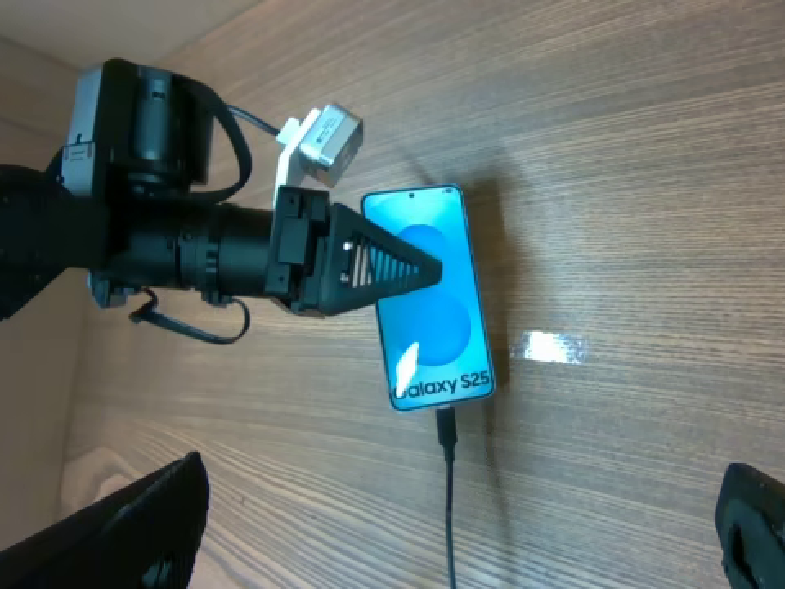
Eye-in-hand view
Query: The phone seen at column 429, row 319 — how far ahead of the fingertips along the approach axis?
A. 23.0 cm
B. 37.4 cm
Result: A.
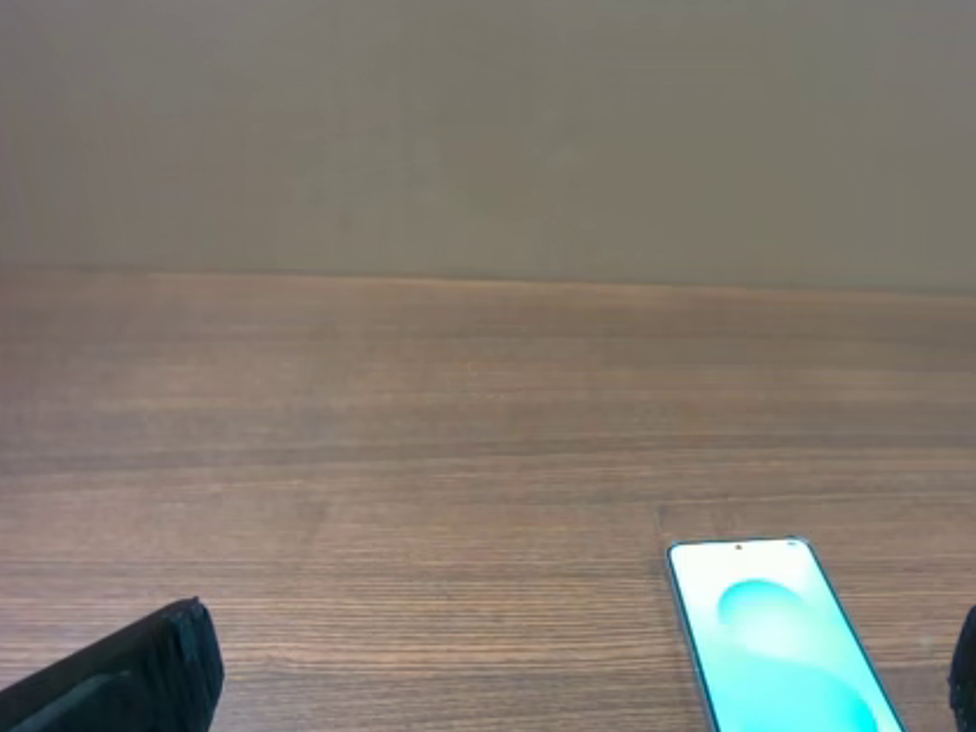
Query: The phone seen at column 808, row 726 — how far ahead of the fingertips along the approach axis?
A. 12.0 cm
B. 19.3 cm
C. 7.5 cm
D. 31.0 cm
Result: A.
